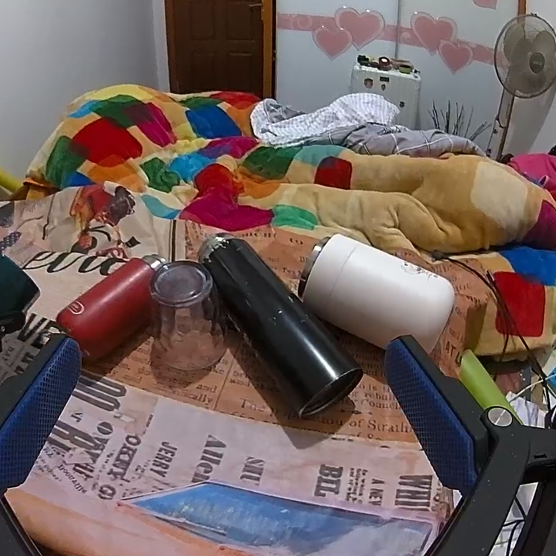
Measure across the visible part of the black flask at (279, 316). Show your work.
Physical size ≈ 5.5 cm
Opposite edges: (247, 339), (301, 302)
Size in the image = √((301 - 247)² + (339 - 302)²) = 65 px
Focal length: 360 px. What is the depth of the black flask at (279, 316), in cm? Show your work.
Distance from the camera = focal length · physical size / size in the image = 360 · 5.5 / 65 = 30.5 cm
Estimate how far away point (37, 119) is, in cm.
156.7
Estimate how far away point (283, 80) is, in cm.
201.1
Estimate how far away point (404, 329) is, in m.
0.274
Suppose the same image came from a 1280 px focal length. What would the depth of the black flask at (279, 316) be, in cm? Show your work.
Distance from the camera = focal length · physical size / size in the image = 1280 · 5.5 / 65 = 108.3 cm
